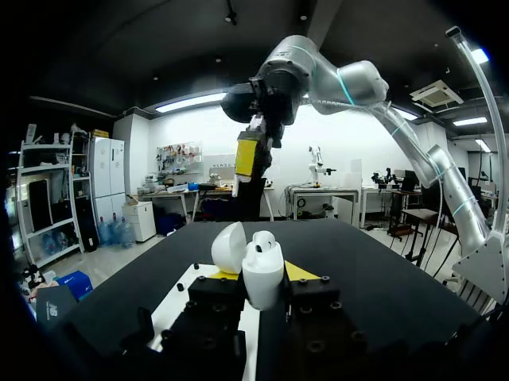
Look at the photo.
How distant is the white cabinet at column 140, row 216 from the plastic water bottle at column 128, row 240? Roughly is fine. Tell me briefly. Roughly 44 cm.
